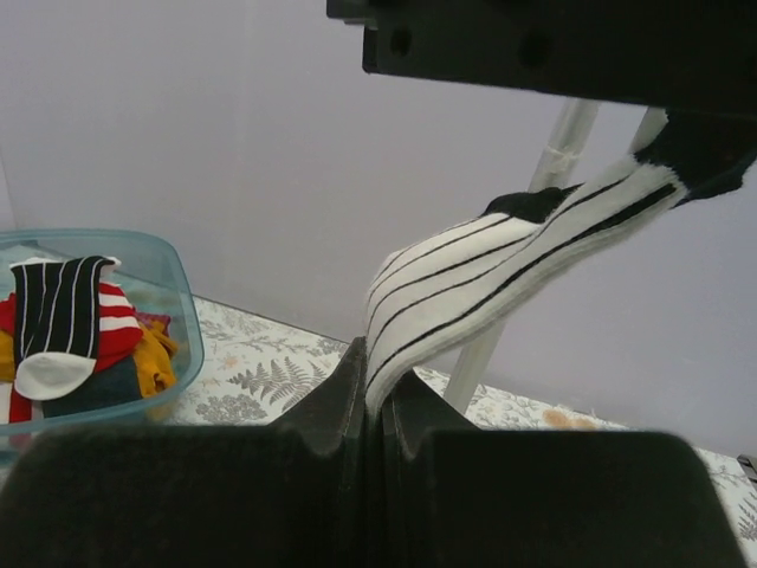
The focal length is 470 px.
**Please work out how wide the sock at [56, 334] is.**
Close to 7.3 cm.

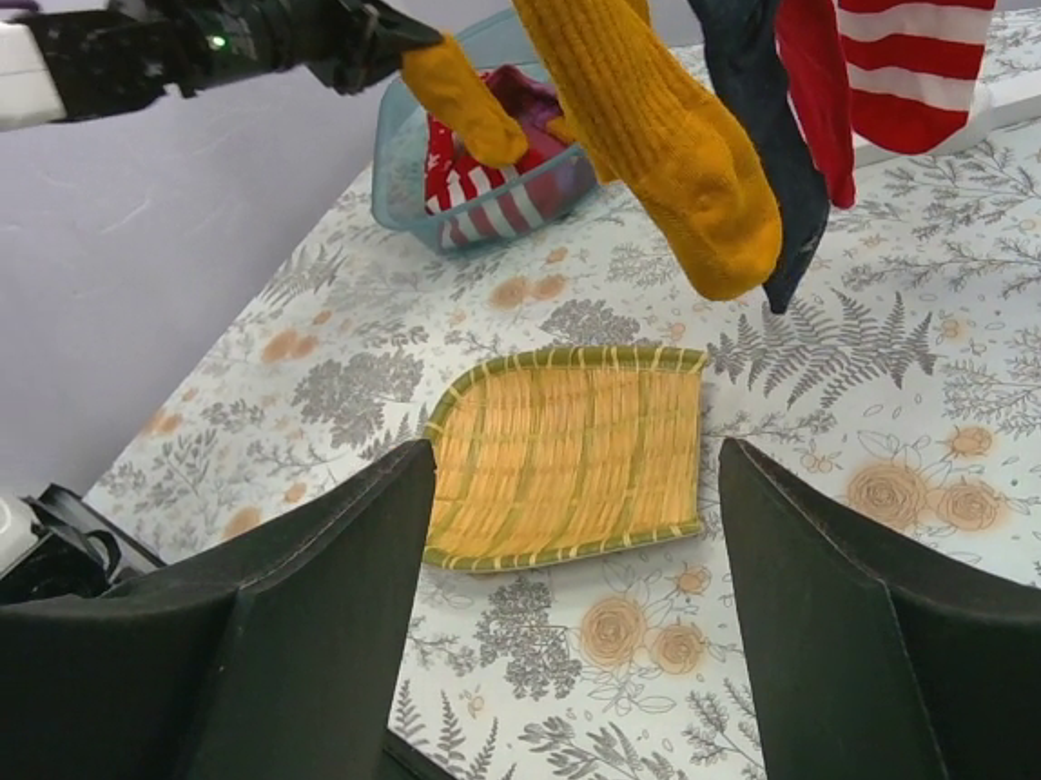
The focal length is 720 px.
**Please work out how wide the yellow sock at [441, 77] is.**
Close to 4.6 cm.

